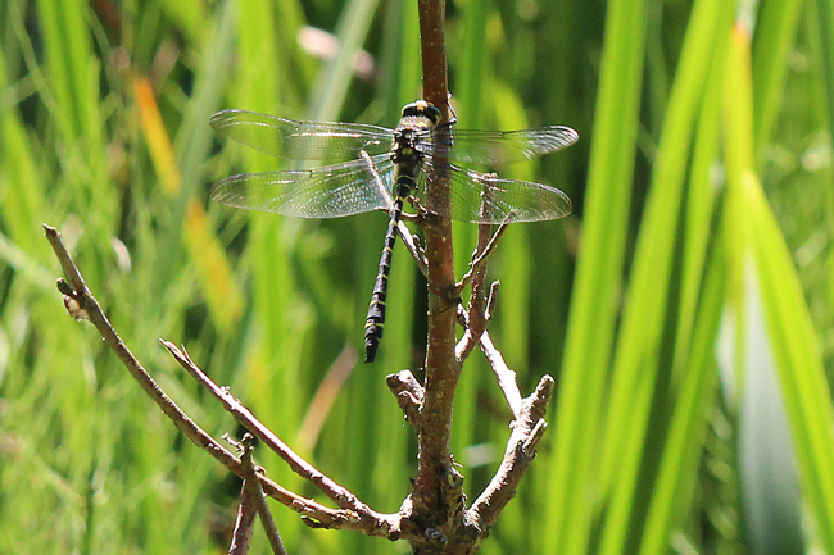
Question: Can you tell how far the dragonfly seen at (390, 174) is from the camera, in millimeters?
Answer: 441 millimeters

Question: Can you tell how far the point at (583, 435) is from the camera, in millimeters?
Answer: 465 millimeters

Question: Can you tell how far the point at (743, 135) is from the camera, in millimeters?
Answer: 465 millimeters

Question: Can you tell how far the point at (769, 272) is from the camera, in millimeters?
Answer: 450 millimeters

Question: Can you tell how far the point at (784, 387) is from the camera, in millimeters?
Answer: 446 millimeters

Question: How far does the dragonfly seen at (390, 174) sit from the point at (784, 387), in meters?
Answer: 0.173 meters

